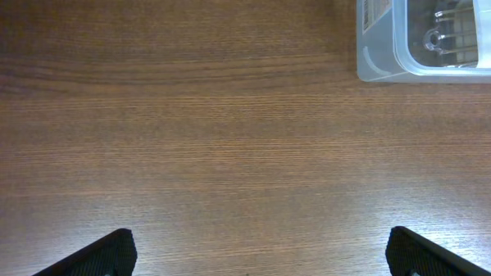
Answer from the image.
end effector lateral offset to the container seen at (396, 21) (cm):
right: 9.1
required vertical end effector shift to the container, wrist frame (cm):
up: 7.1
